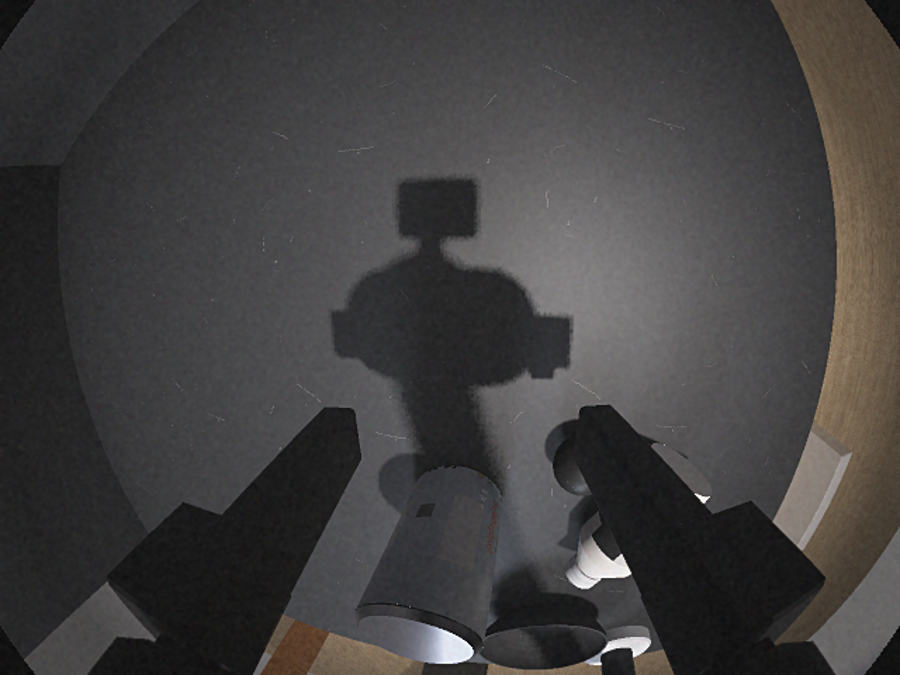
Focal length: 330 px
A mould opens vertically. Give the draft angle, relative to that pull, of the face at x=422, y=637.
90°
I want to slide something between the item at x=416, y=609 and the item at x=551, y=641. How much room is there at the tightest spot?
0.111 metres
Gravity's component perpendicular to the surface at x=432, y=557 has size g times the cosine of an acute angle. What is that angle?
90°
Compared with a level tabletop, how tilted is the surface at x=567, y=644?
53°
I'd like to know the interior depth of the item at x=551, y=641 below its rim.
0.038 metres
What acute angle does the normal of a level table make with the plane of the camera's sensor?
72°
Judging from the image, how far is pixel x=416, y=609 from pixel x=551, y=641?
0.310 metres
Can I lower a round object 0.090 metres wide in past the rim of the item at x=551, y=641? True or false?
True
